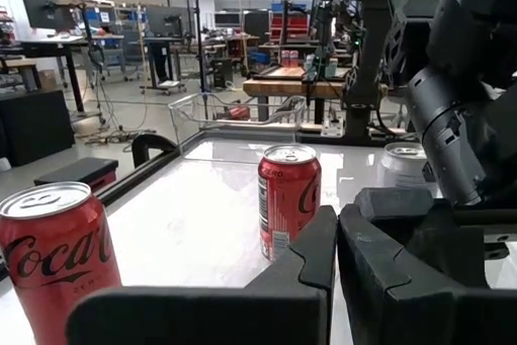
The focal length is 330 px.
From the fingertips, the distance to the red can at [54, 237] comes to 218mm.
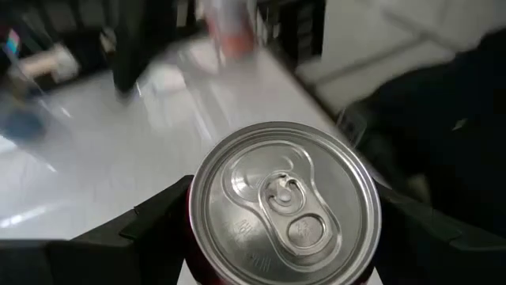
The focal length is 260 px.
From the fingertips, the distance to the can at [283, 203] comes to 26mm.
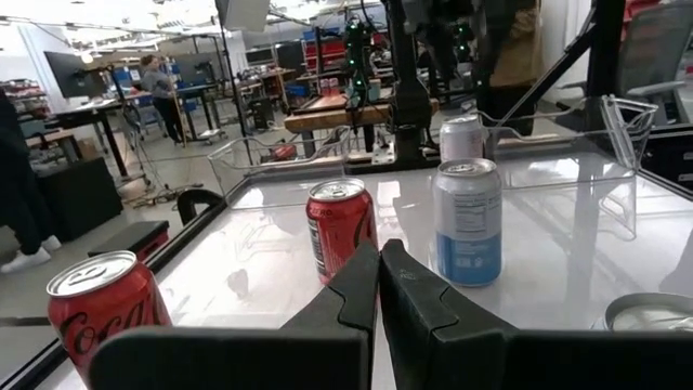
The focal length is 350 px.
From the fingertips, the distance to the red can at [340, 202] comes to 210mm.
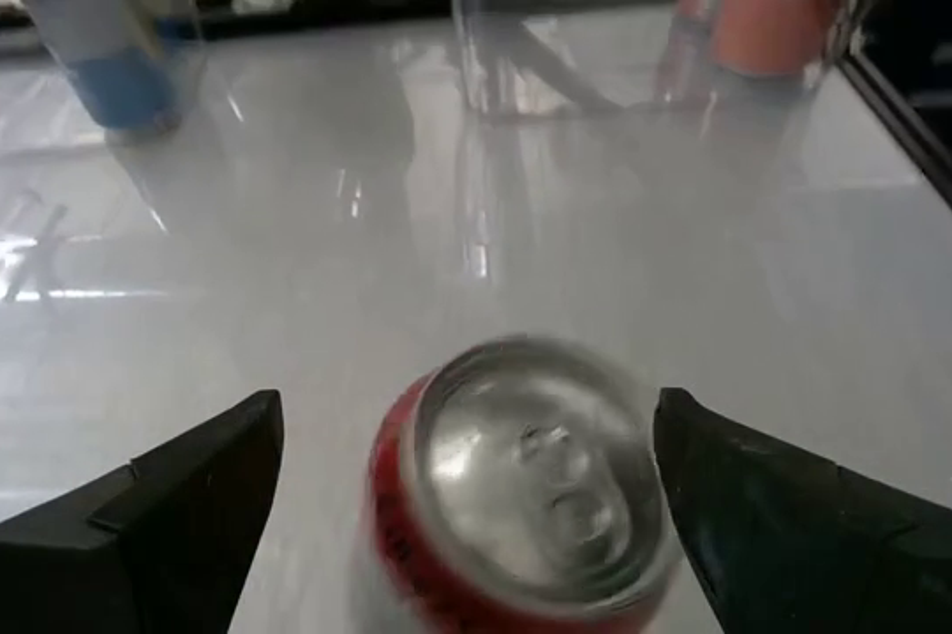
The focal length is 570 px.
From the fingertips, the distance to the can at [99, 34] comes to 391mm.
